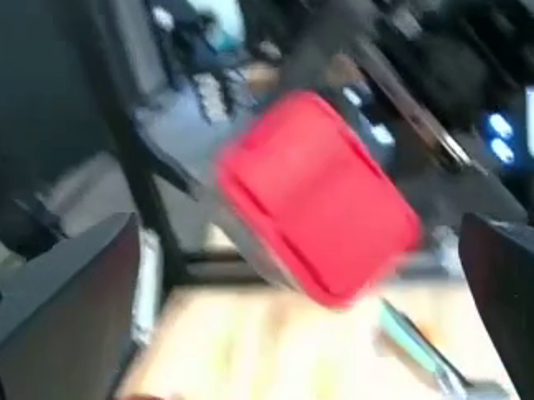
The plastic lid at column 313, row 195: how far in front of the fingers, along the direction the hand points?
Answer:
approx. 6 cm
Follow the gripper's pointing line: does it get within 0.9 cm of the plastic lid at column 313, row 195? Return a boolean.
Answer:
false
